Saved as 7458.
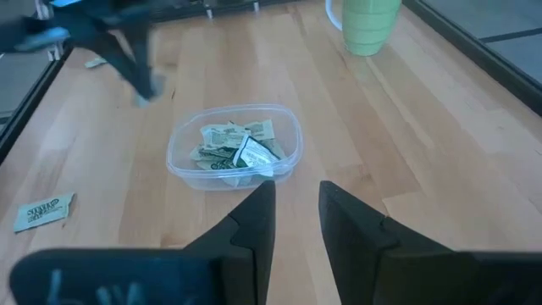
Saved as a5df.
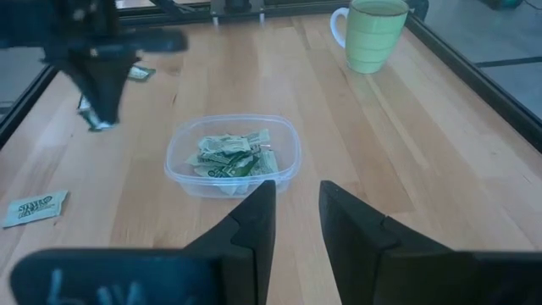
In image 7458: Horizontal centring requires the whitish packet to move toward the right.
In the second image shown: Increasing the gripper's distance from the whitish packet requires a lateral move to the right.
